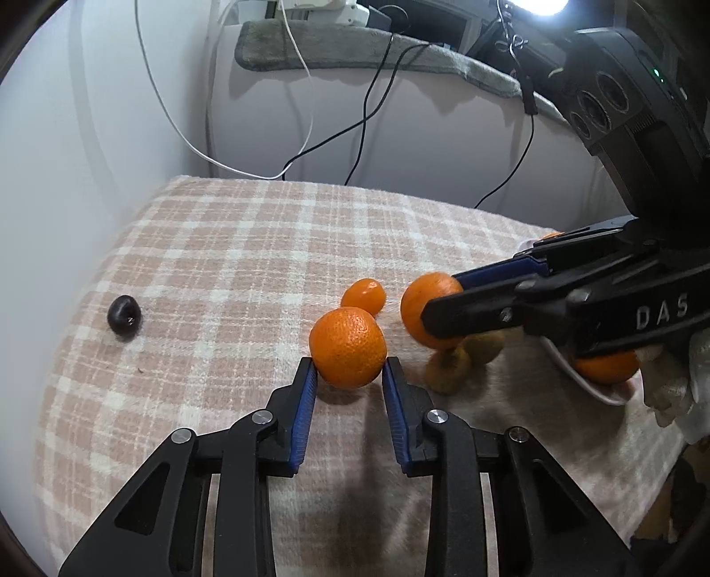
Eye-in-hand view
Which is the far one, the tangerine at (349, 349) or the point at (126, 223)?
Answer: point at (126, 223)
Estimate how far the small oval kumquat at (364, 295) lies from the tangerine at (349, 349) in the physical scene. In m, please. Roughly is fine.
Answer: 0.06
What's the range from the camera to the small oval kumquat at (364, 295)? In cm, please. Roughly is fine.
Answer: 16
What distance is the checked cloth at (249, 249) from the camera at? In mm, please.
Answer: 190
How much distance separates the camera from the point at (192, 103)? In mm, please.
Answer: 254
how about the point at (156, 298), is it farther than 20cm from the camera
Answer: no
